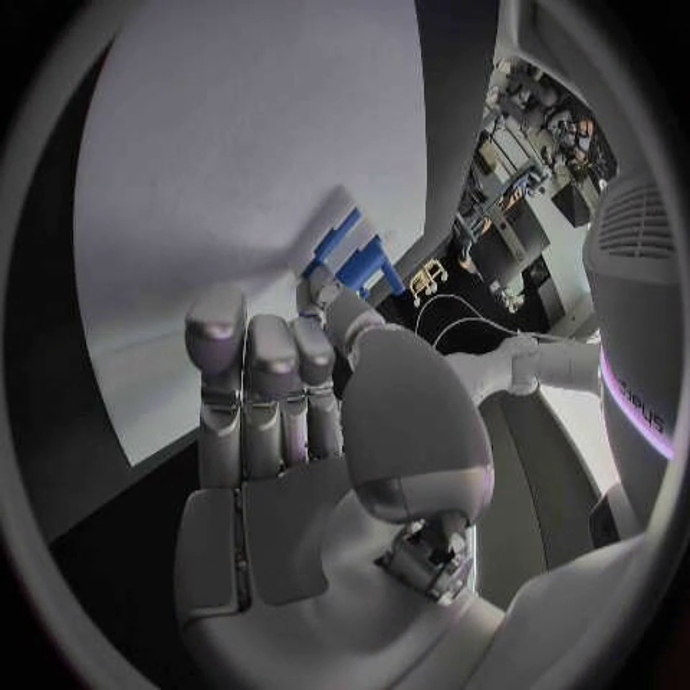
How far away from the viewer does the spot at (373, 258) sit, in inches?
5.2 in.
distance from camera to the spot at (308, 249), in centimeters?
12.1 cm.
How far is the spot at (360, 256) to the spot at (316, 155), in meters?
0.071 m.
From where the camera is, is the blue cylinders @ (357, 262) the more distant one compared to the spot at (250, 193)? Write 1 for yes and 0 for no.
1
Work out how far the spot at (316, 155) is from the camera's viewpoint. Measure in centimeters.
6.8 cm.
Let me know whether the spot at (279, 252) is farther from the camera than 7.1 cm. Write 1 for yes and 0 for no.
1
